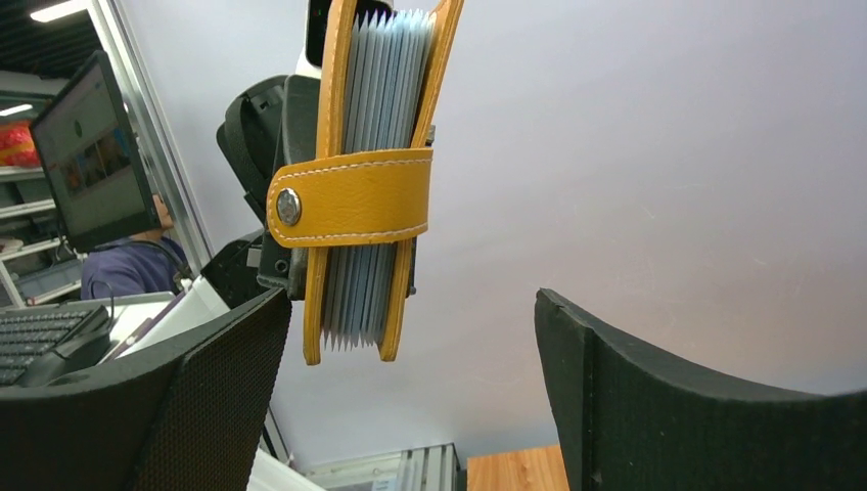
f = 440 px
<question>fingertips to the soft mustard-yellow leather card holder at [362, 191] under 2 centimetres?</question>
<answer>No.</answer>
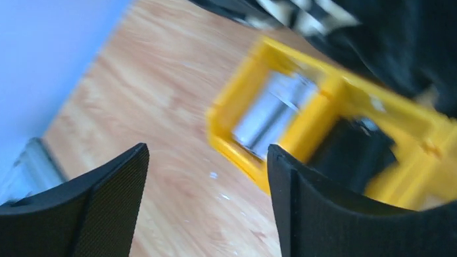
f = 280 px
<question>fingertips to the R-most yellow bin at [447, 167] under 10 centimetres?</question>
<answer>No.</answer>
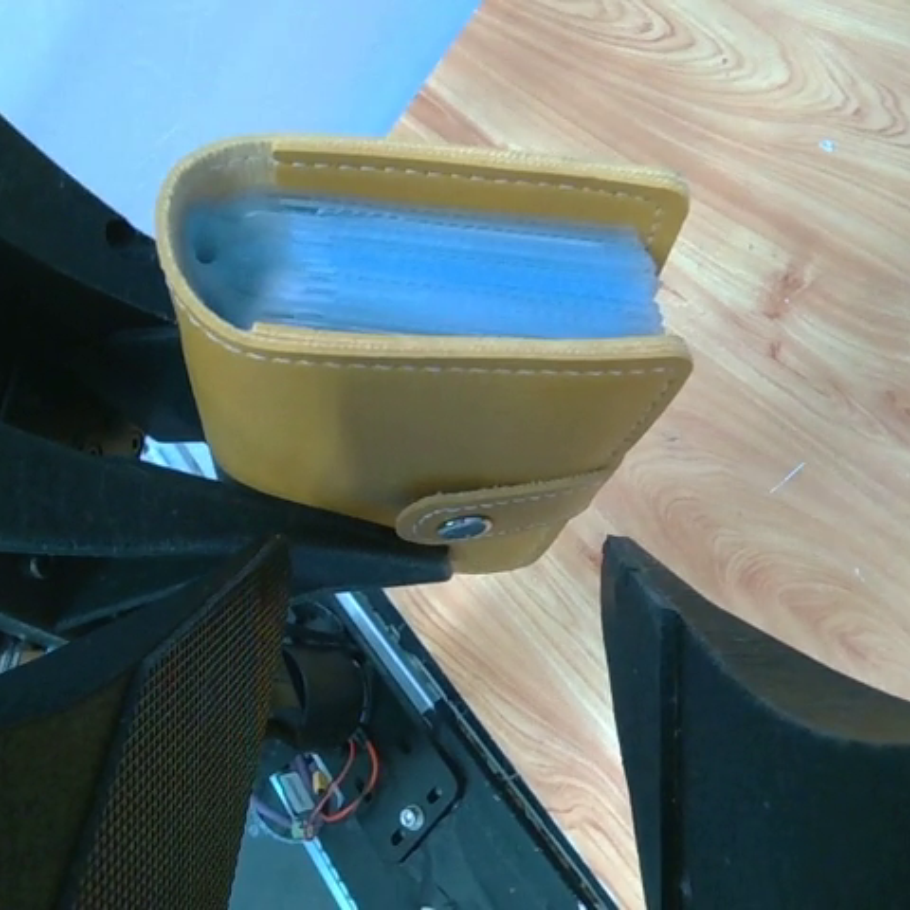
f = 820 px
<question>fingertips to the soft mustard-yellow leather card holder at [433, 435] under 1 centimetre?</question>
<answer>No.</answer>
